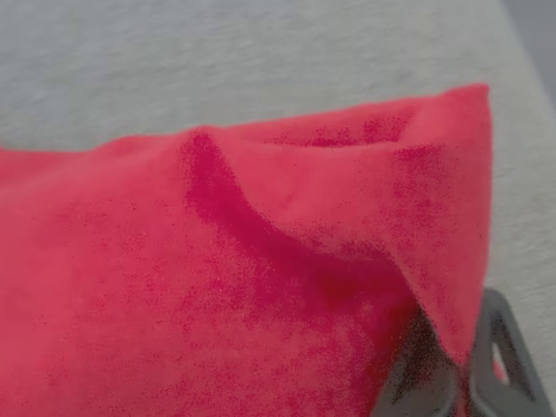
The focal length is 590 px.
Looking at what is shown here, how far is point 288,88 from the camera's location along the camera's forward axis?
227 mm

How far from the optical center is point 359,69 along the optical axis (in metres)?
0.228

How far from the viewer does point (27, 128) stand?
0.749 ft

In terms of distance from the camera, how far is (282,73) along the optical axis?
23.1 cm

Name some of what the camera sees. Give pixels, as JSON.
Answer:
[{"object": "shirt", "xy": [46, 317]}]

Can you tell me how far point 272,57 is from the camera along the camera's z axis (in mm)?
236

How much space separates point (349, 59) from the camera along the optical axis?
0.759 ft

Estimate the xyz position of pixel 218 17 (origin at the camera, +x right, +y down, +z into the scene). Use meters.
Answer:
(-0.023, -0.077, 0.249)

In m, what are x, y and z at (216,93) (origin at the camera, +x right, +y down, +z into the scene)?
(-0.021, -0.042, 0.230)

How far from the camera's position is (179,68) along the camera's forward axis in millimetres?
237

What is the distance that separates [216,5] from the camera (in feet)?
0.828
